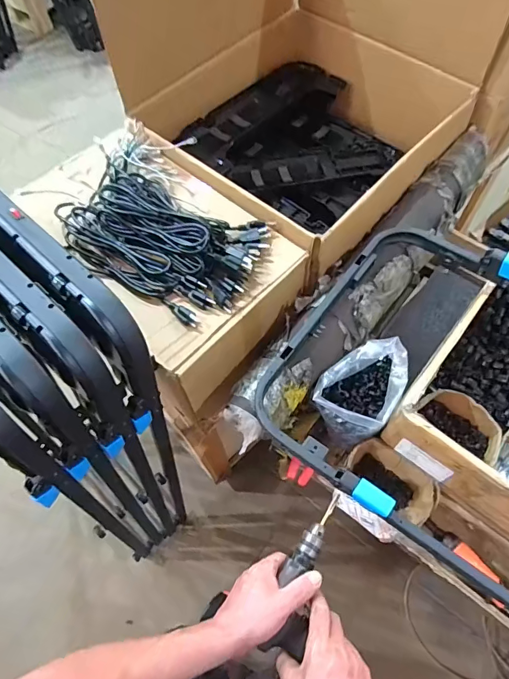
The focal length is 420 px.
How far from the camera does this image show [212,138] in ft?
3.54

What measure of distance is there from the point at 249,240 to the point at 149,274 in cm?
19.0

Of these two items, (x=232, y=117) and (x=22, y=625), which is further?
(x=22, y=625)

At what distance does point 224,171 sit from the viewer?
3.139 ft

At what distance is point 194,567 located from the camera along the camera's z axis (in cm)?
134.7

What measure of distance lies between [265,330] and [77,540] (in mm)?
1126

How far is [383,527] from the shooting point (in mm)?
721

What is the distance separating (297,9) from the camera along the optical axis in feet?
3.62

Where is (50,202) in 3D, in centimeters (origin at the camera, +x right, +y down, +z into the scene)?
(-39.6, -26.3, 84.5)

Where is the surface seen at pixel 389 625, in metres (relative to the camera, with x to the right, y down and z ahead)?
(0.414, 0.883, 1.208)

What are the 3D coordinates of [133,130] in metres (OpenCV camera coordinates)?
(-0.248, -0.422, 0.903)

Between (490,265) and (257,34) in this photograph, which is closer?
(490,265)

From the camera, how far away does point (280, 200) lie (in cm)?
102.0

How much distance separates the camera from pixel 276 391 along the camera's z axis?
701 millimetres

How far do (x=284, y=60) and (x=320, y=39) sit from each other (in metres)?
0.10

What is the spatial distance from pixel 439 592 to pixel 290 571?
1.03 meters

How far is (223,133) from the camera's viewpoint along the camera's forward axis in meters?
1.08

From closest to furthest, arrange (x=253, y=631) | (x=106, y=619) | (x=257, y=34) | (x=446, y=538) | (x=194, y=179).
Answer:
(x=253, y=631), (x=446, y=538), (x=194, y=179), (x=257, y=34), (x=106, y=619)

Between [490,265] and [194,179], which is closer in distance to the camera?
[490,265]

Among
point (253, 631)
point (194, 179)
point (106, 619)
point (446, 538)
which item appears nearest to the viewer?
point (253, 631)

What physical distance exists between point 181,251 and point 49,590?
1277 millimetres

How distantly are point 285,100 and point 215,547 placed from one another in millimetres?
1339

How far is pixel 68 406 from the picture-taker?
61.4cm
